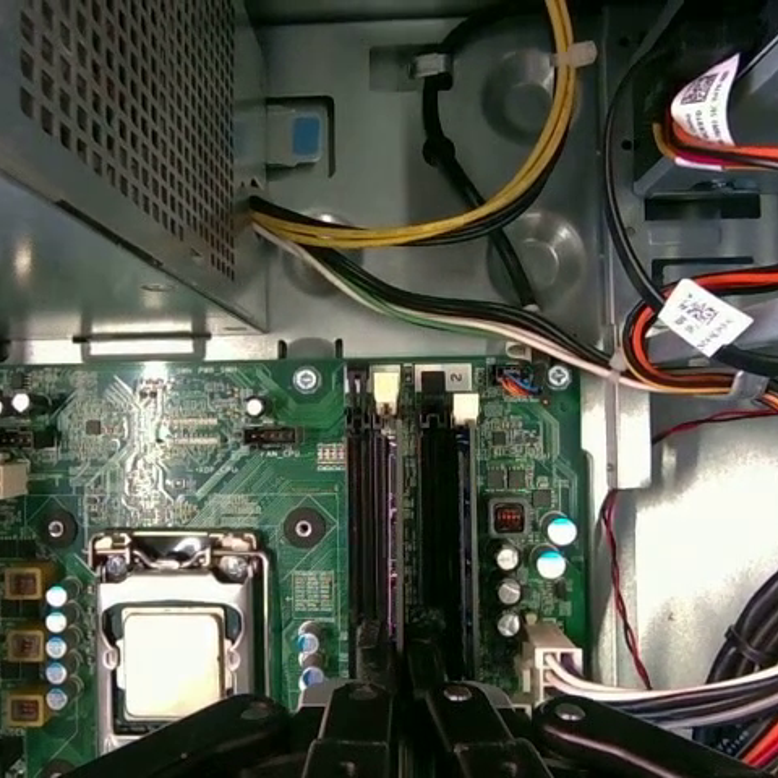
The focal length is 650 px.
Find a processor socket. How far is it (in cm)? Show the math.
Location: (174, 657)
Edges: (98, 641), (267, 633)
Apparent size = √((267 - 98)² + (641 - 633)²) = 169 px
True size ≈ 4.9 cm
Distance = focal length × true size / apparent size = 650 × 4.9 / 169 = 18.8 cm
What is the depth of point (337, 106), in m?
0.202
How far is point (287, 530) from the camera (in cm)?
18.7
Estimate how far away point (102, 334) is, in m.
0.194
